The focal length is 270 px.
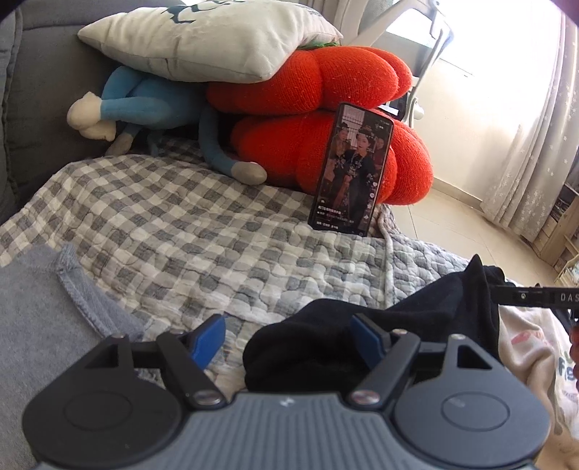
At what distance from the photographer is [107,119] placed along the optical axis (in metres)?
0.282

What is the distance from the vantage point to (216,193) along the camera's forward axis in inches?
12.79

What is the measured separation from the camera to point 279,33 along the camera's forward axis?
268mm

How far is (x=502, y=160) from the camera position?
5.400 ft

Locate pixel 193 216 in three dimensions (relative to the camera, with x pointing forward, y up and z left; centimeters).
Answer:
(29.7, 4.4, 10.7)

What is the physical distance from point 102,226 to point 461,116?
2.366m

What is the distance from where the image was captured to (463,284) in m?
0.253

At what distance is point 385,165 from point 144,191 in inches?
11.88

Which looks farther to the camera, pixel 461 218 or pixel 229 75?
pixel 461 218

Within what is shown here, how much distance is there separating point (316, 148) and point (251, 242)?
15.9cm

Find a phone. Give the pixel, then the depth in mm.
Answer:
[351, 169], 307 mm

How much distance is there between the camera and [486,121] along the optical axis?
1.543m

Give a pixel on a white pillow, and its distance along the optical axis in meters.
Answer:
[203, 36], 0.247 meters

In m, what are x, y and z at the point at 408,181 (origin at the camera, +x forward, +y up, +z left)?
(0.357, 0.107, -0.179)

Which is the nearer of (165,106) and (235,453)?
(235,453)

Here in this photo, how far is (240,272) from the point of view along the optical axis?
243 mm

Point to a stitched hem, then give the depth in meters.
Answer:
(81,296), 0.129 meters

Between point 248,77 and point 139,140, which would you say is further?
point 139,140

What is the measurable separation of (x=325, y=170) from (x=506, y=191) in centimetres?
214.4

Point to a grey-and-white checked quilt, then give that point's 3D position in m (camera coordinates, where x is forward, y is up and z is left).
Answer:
(173, 224), at (0.277, 0.033, 0.122)

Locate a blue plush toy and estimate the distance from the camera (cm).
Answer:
[144,105], 30.8 cm

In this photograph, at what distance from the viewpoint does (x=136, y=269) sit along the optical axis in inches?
8.46
